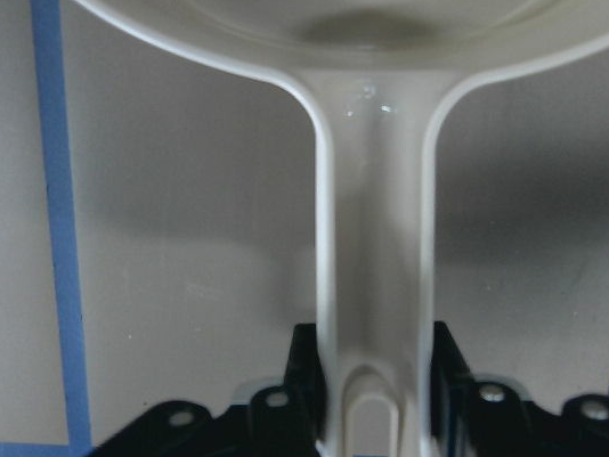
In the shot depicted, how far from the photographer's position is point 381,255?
6.17 inches

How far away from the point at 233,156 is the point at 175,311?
69 millimetres

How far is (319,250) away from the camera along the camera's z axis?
0.150 meters

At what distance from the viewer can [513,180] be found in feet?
0.670

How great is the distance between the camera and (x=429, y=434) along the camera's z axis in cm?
14.7

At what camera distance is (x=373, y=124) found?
153 mm

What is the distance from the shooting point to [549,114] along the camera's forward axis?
197 mm

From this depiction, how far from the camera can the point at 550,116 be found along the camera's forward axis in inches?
7.75

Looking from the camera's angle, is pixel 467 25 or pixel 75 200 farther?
pixel 75 200

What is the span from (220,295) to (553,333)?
14.2cm

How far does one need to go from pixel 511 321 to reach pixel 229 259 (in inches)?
4.75

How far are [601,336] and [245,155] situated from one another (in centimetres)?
16.9

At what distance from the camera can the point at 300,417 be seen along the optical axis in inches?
3.99

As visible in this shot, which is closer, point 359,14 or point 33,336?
point 359,14

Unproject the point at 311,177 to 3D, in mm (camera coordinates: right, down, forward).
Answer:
(3, -20, 205)

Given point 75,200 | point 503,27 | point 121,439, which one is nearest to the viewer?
point 121,439

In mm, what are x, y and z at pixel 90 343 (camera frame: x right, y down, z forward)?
(-89, 48, 228)

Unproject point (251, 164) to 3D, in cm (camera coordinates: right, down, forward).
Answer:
(-2.0, -2.4, 20.4)

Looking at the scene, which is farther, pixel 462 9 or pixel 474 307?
pixel 474 307

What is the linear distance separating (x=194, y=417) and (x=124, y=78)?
0.136 m

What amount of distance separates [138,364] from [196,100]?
11.3cm

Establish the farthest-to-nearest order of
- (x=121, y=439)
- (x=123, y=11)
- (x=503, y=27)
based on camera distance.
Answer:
(x=503, y=27)
(x=123, y=11)
(x=121, y=439)

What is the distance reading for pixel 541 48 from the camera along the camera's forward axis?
0.151 m
